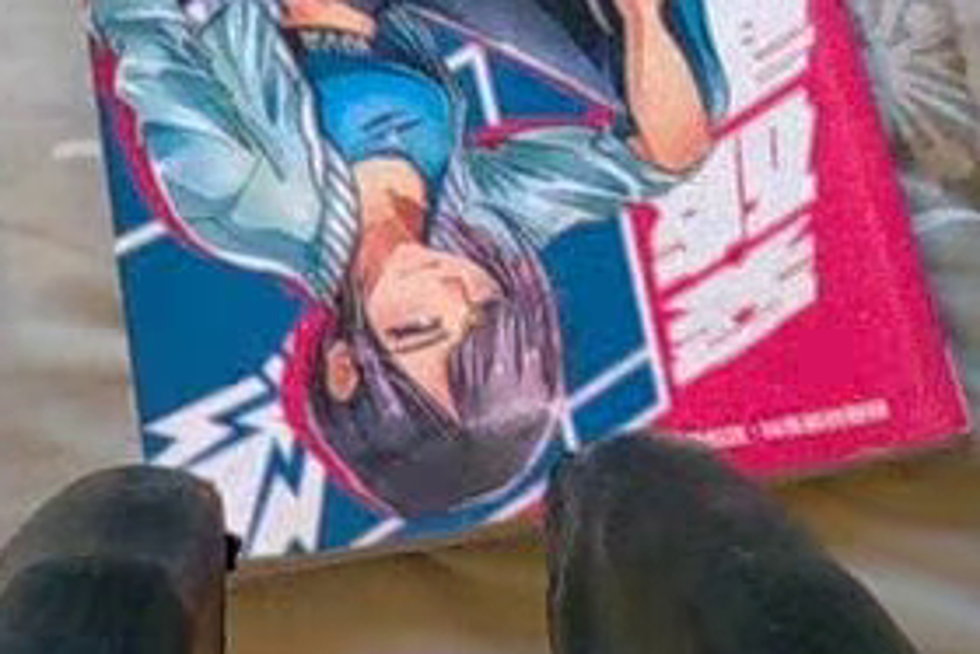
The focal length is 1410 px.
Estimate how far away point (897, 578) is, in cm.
24.9
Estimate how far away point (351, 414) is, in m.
0.257
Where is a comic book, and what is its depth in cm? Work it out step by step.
Location: (495, 148)
Opposite edges: (104, 119), (845, 13)
Span in pixels = sqrt((845 - 104)**2 + (119 - 13)**2) = 749 px
Real span ~ 14.4 cm
Distance = focal length * real span / span in pixels = 1410 * 14.4 / 749 = 27.1 cm
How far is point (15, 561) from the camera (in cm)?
8.0
